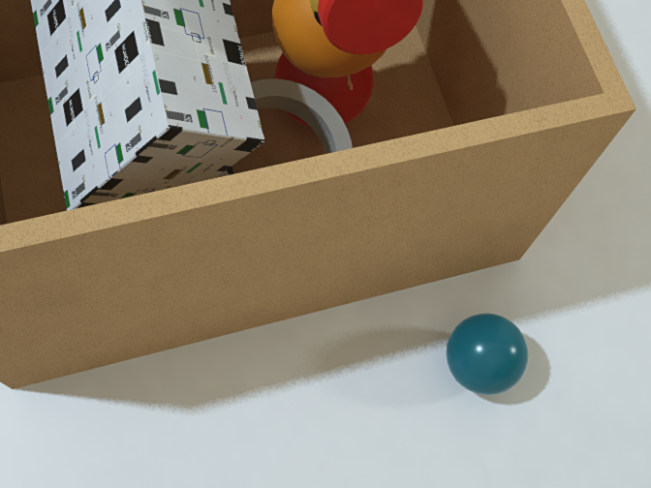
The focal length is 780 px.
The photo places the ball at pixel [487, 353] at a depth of 51.3 cm.
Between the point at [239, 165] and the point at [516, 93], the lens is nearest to the point at [516, 93].
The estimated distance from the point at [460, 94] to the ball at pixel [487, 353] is 21.1 cm.
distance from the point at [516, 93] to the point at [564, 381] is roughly 21.4 cm
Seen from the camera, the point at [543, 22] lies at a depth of 44.4 cm.
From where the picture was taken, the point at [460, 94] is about 60.4 cm away.
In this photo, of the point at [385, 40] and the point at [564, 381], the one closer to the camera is the point at [385, 40].
